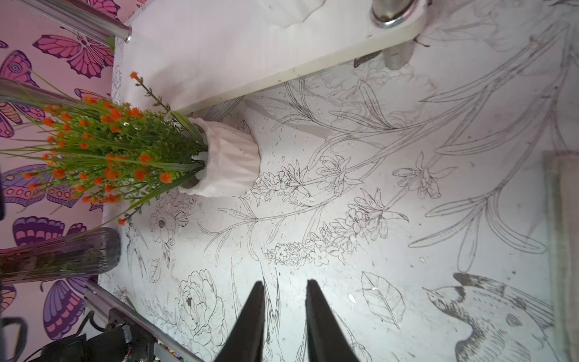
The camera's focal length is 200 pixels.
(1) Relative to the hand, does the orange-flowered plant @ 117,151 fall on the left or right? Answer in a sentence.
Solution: Compared with the jaws, the orange-flowered plant @ 117,151 is off to the left.
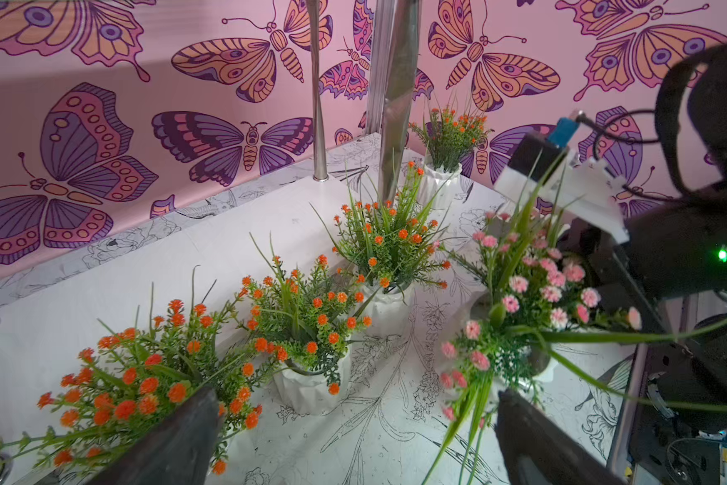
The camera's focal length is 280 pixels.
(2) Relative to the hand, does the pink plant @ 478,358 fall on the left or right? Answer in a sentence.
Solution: Compared with the jaws, the pink plant @ 478,358 is off to the right.
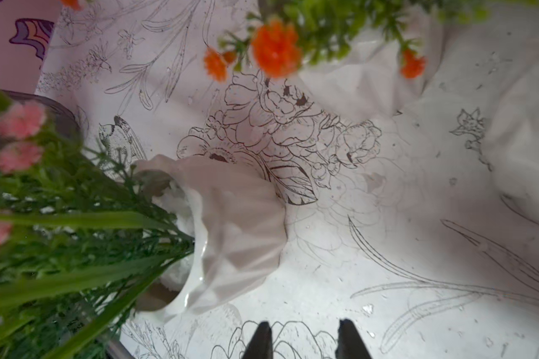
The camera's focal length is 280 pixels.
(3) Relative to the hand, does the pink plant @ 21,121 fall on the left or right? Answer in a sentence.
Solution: Compared with the jaws, the pink plant @ 21,121 is off to the left.
